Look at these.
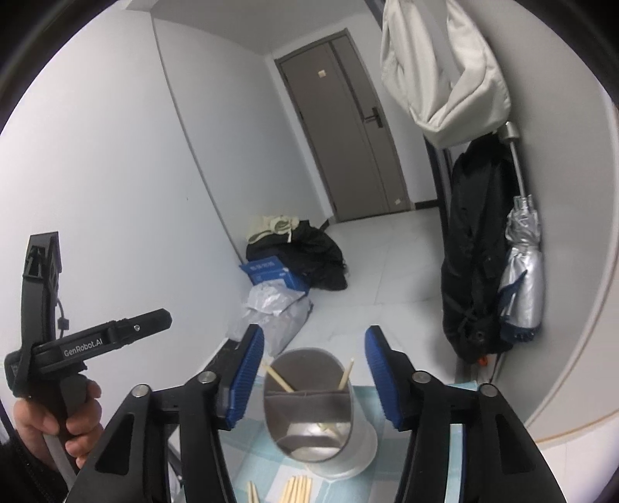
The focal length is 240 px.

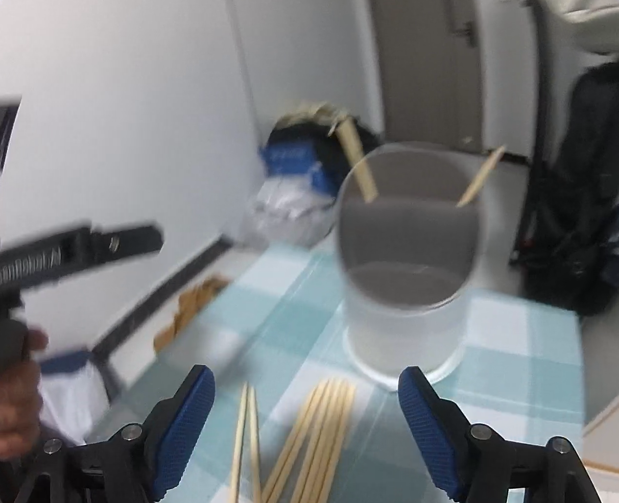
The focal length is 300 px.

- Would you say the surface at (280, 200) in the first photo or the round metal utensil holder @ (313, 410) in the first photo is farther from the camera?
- the surface at (280, 200) in the first photo
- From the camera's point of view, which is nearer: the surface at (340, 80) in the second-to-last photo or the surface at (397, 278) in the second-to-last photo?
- the surface at (397, 278) in the second-to-last photo
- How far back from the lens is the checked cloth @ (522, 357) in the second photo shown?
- 0.23 m
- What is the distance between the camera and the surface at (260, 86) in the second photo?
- 1.27 m
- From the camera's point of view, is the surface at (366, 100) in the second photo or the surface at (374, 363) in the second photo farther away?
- the surface at (366, 100) in the second photo
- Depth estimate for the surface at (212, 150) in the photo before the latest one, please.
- 1.25 m
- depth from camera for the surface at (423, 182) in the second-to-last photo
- 2.05 m
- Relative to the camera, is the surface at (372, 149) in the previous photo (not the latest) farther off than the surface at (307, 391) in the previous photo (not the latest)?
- yes
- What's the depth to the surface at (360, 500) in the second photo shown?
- 0.16 m
